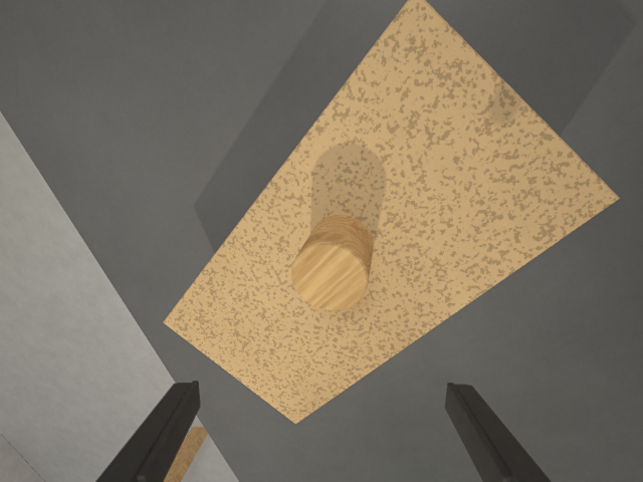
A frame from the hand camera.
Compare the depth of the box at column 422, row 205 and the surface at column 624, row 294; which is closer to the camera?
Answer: the box at column 422, row 205
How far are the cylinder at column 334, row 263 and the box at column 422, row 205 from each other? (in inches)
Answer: 2.2 in
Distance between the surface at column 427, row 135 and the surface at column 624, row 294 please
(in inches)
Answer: 8.7 in
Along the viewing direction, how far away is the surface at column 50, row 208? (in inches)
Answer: 47.6 in
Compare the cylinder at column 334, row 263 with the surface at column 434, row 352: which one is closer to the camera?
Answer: the cylinder at column 334, row 263
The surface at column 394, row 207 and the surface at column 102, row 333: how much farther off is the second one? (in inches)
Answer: 49.9 in
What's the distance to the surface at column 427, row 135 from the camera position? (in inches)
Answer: 5.9 in
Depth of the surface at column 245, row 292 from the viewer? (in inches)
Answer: 8.1 in
